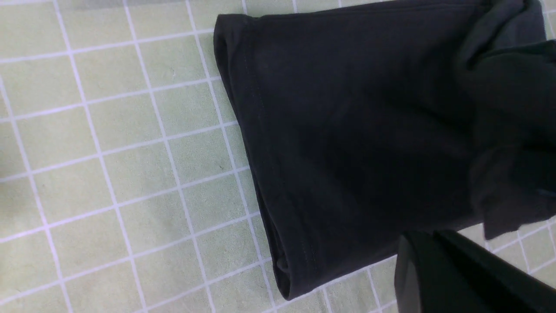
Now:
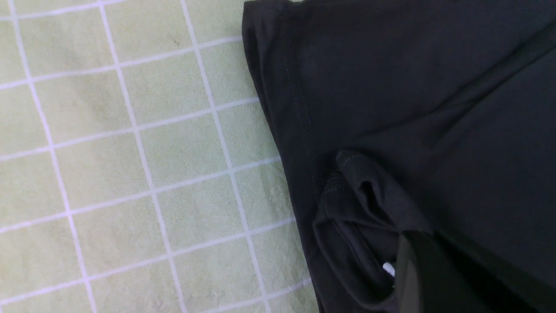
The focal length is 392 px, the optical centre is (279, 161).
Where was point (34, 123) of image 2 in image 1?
[119, 243]
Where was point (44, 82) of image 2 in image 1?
[126, 211]
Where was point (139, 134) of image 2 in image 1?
[196, 243]
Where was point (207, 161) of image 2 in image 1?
[244, 259]
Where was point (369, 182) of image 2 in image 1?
moved
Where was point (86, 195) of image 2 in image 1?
[160, 294]
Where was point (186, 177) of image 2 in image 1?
[231, 272]
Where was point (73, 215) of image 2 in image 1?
[150, 311]
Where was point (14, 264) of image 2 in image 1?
out of view
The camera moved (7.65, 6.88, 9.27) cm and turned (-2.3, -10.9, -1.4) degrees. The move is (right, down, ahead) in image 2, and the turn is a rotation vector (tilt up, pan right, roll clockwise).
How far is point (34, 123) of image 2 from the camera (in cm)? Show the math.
Match in image 1: (119, 243)
Lens distortion: small
Without the rotation = (119, 243) rotated by (2.3, 10.9, 1.4) degrees = (200, 220)
Parallax in x = 200 - 34 = 166 px
Pixels from centre = 200 - 279 = -79 px
Depth = (focal length · move right - pixels from centre · move ahead) / parallax = (392 · 7.65 - (-79) · 9.27) / 166 = (2998.8 - (-732.33)) / 166 = 3731.13 / 166 = 22.5 cm
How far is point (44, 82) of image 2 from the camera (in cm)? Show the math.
Match in image 1: (126, 211)
Lens distortion: small
Without the rotation = (126, 211) rotated by (2.3, 10.9, 1.4) degrees = (206, 190)
Parallax in x = 206 - 44 = 162 px
Pixels from centre = 206 - 279 = -73 px
Depth = (focal length · move right - pixels from centre · move ahead) / parallax = (392 · 7.65 - (-73) · 9.27) / 162 = (2998.8 - (-676.71)) / 162 = 3675.51 / 162 = 22.7 cm
